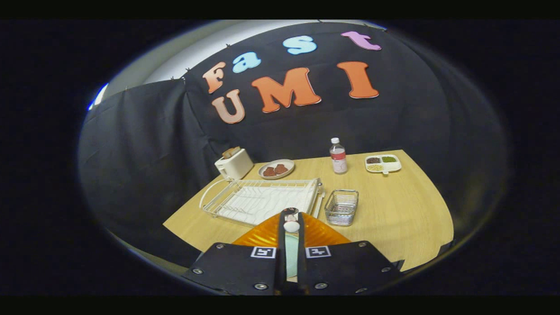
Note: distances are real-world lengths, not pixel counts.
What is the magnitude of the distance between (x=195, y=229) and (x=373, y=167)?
0.813 metres

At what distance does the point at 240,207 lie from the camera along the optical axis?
0.563 meters

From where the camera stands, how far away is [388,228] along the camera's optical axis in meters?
0.267

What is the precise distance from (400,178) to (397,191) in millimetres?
87

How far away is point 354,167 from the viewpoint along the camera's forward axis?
23.82 inches

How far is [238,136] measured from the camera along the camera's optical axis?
1.044 m

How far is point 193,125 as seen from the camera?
105.5cm

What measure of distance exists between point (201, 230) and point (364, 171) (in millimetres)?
736

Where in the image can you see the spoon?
(291,226)

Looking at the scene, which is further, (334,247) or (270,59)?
(270,59)

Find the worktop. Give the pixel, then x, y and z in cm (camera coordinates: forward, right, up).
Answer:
(400, 212), at (29.7, 35.4, -18.1)

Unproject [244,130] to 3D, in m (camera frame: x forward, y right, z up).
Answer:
(0.989, -0.244, 0.215)

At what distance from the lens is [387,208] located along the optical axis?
33.5 centimetres

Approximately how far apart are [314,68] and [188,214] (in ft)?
3.471

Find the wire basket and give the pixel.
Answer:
(342,207)

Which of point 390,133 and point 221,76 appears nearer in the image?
point 390,133

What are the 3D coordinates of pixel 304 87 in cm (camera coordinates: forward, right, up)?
(68.6, 12.2, 42.0)

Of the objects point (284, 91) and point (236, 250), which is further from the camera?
point (284, 91)

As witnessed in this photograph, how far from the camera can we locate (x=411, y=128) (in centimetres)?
54.2

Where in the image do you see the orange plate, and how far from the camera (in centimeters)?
(319, 232), 9.6 centimeters

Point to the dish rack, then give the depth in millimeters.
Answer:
(260, 200), 570 millimeters

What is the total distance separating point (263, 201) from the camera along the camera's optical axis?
560 mm
